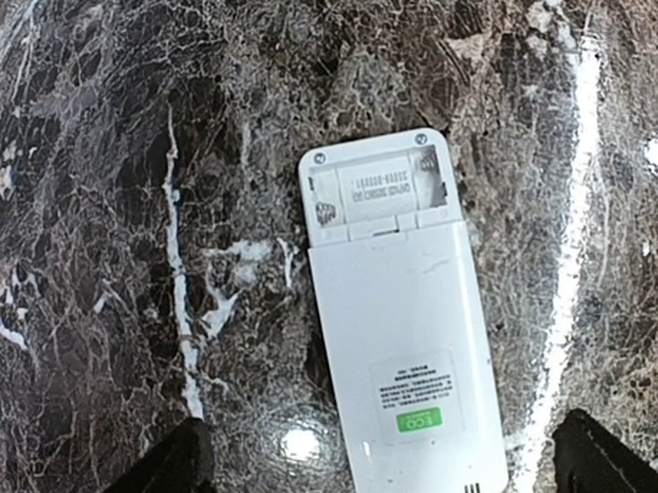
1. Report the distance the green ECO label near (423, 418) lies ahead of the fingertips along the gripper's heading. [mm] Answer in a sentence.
The green ECO label near (423, 418) lies ahead of the gripper tips, along the gripper axis, by 46 millimetres.
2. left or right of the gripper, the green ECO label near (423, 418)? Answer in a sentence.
The green ECO label near (423, 418) lies to the gripper's right.
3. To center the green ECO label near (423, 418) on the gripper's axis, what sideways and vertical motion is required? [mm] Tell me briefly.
Move 14 millimetres right and 48 millimetres down.
